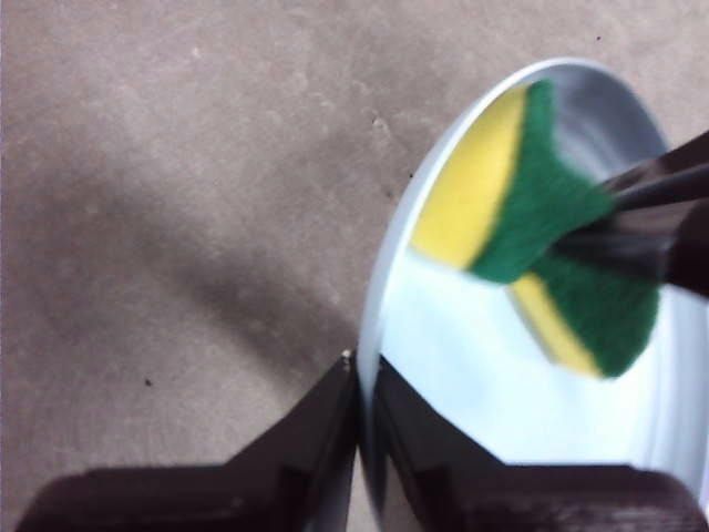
Tell me the distance from the camera to the spot at 474,167. Tell me briefly. The spot at 474,167 sits about 15.9 cm away.
Which one is farther, camera-wise: the spot at 458,202 or the spot at 571,313? Tell me briefly. It would be the spot at 571,313.
Quick one: depth of the spot at 500,452? Tell me briefly. I'd say 16.7 cm.
If you measured from the camera, would the spot at 71,390 or the spot at 338,276 be closer? Tell me briefly. The spot at 71,390 is nearer.
Estimate how far the spot at 458,202 lies from the spot at 500,452 in the physical scene. Tell me briefly. Roughly 8.4 cm in a straight line.
